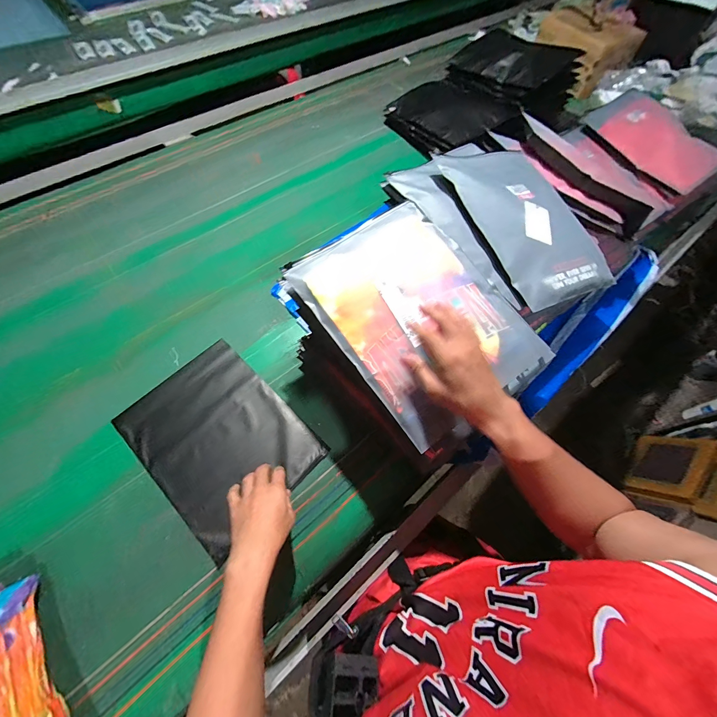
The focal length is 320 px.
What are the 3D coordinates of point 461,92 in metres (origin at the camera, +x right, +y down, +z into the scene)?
(0.336, -0.863, 1.049)

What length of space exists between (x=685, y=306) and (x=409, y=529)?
97.72 inches

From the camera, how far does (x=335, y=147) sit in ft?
3.506

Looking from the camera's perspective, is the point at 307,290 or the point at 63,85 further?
the point at 63,85

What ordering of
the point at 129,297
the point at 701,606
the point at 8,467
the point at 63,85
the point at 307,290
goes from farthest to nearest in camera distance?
the point at 63,85 > the point at 129,297 > the point at 8,467 > the point at 307,290 > the point at 701,606

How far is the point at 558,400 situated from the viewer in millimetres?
1695

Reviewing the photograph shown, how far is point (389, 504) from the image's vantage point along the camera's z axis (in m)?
0.575

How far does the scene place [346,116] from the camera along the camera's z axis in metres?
1.108

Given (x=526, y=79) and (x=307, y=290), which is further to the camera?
(x=526, y=79)

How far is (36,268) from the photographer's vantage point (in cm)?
79.9

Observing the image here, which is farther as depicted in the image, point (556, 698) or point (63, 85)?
point (63, 85)

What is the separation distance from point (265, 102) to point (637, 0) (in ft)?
5.824

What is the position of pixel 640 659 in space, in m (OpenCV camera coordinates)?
(0.169, 0.180, 0.194)

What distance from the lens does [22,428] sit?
2.126 feet

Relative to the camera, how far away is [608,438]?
5.404 feet

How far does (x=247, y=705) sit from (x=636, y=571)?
0.367m

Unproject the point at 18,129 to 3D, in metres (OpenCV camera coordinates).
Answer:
(-1.304, -0.876, 1.238)

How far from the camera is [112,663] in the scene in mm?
461

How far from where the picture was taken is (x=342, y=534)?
55.8cm

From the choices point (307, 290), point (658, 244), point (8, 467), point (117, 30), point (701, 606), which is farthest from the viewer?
point (117, 30)

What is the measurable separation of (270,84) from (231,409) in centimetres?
179.1

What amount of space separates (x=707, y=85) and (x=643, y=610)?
1.928 m

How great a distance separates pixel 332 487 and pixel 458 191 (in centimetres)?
56.6
